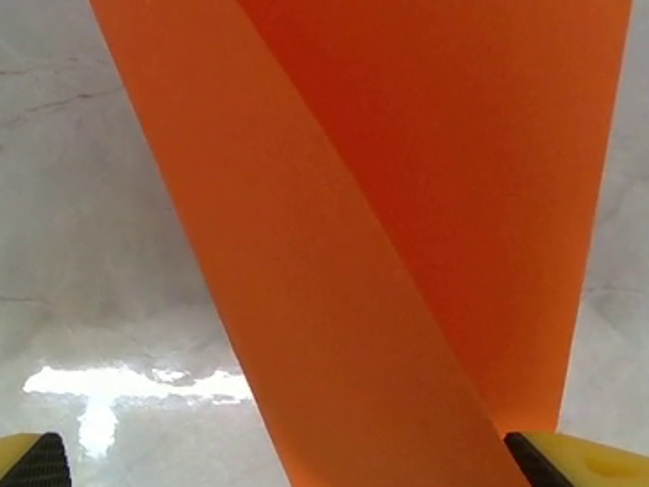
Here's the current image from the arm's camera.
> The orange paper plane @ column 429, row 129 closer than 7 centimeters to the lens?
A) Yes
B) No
B
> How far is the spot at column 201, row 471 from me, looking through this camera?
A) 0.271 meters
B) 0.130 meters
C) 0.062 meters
B
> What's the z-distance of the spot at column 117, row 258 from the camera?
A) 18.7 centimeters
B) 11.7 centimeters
B
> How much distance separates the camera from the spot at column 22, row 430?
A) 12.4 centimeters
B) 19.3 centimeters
A
